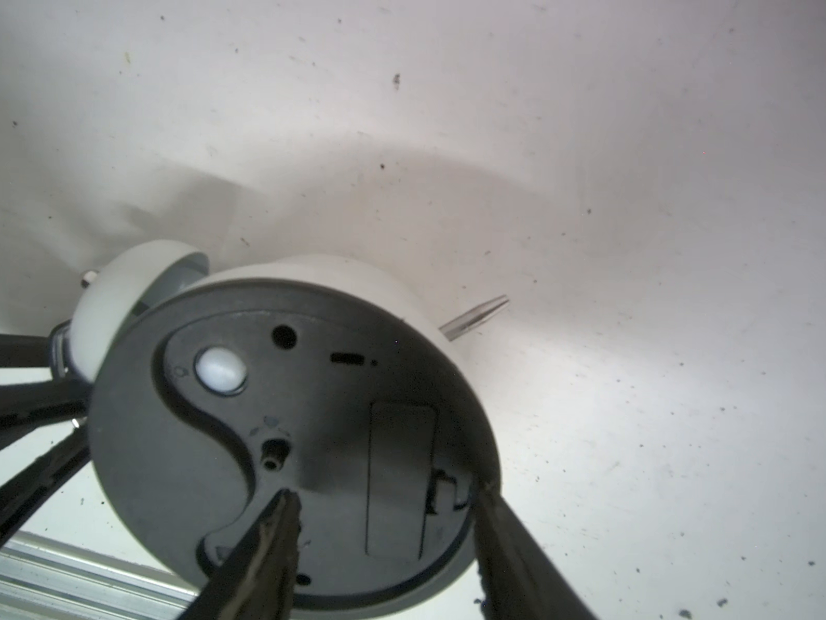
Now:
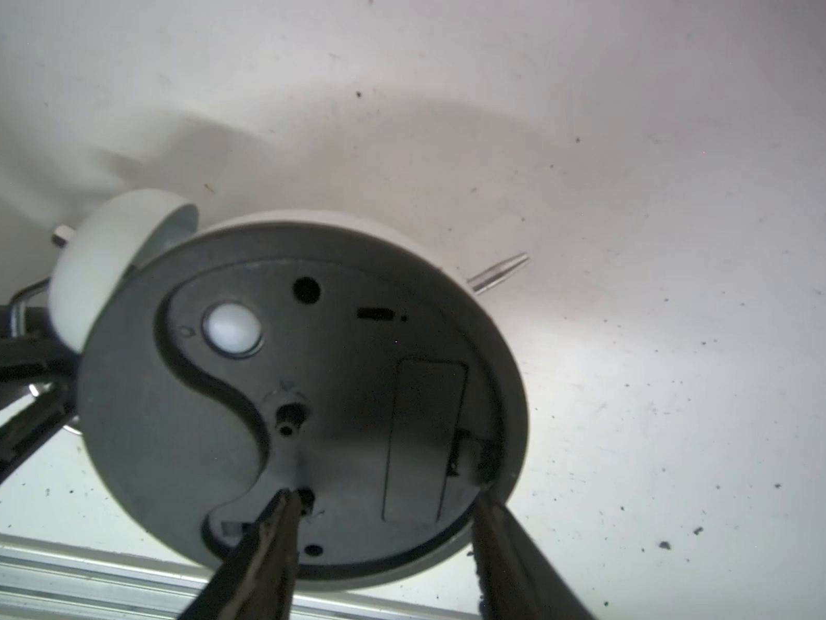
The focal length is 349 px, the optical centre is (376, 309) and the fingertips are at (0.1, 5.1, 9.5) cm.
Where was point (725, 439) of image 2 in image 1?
[753, 509]
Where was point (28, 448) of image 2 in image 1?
[64, 475]
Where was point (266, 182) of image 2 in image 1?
[281, 233]
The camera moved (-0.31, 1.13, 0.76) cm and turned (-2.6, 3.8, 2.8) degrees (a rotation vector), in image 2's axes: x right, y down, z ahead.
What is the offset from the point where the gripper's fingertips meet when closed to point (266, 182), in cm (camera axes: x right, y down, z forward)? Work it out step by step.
Match in image 1: (281, 233)
Lens distortion: small
With the camera's turn undone = (281, 233) rotated by (2.6, -3.8, -2.8) degrees = (250, 220)
Parallax in y = 220 − 182 = 38 px
Pixels from centre = 220 − 309 = -89 px
Depth = (focal length × move down − pixels from centre × move ahead) / parallax = (349 × 1.13 − (-89) × 0.76) / 38 = (394.37 − (-67.64)) / 38 = 462.01 / 38 = 12.2 cm
Right of the camera ≈ -3.9 cm
Down from the camera ≈ -4.1 cm
From the fingertips = (right, down, depth) − fingertips = (-3.9, -4.1, 12.2) − (0.1, 5.1, 9.5) = (-4.0, -9.2, 2.7) cm
Between the fingers? no
